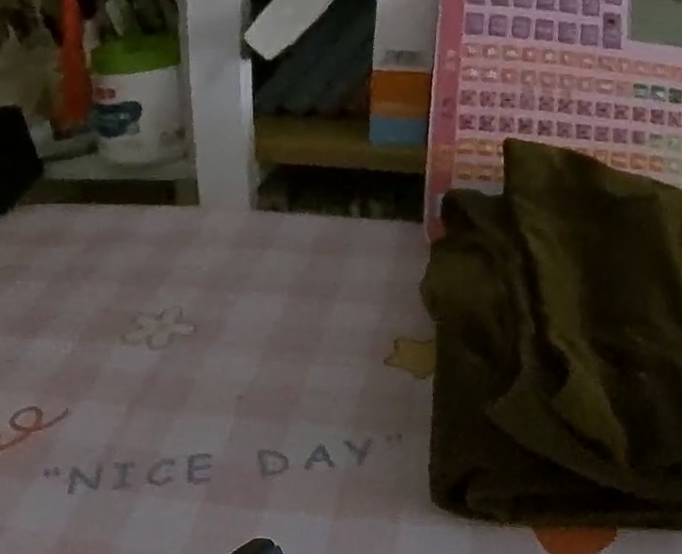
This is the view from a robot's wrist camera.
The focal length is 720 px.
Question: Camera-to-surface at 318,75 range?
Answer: 0.545 m

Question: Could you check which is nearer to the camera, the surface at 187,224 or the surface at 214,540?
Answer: The surface at 214,540

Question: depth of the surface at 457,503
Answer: 0.256 m

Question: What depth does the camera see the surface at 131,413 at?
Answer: 0.320 m

